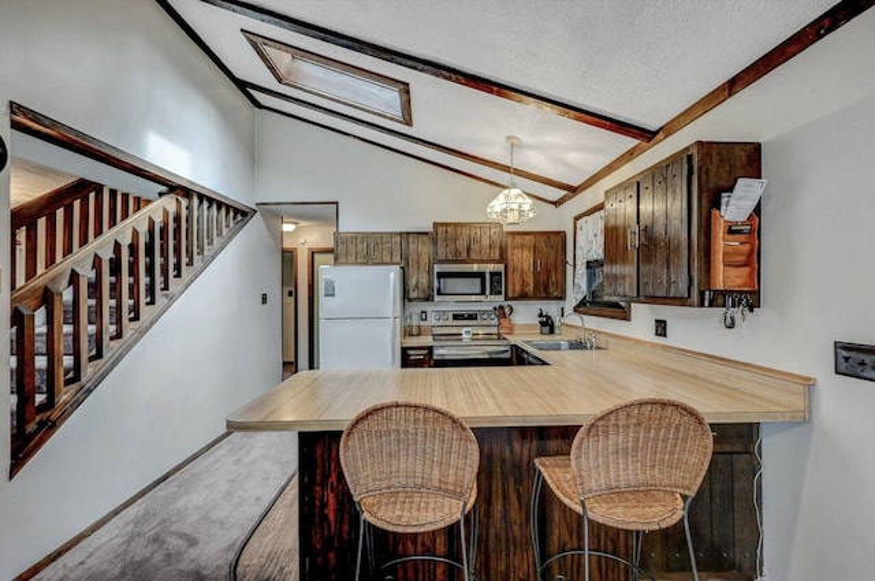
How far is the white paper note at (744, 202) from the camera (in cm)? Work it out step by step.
Edge pixels: (754, 178), (733, 221)
Real size: about 20.2 cm
Apparent size = sqrt((754 - 733)^2 + (221 - 178)^2) = 48 px
Focal length: about 420 px
Distance from the camera = focal length * real size / apparent size = 420 * 20.2 / 48 = 176.8 cm
